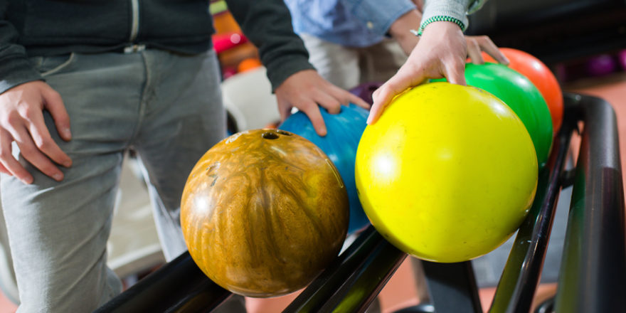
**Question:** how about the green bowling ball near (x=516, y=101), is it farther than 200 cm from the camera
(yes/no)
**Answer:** no

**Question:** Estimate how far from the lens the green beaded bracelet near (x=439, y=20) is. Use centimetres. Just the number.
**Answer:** 85.4

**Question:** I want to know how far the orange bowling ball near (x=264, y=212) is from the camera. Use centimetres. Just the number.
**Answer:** 70.1

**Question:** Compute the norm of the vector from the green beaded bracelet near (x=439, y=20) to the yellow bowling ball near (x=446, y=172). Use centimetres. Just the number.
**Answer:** 27.6

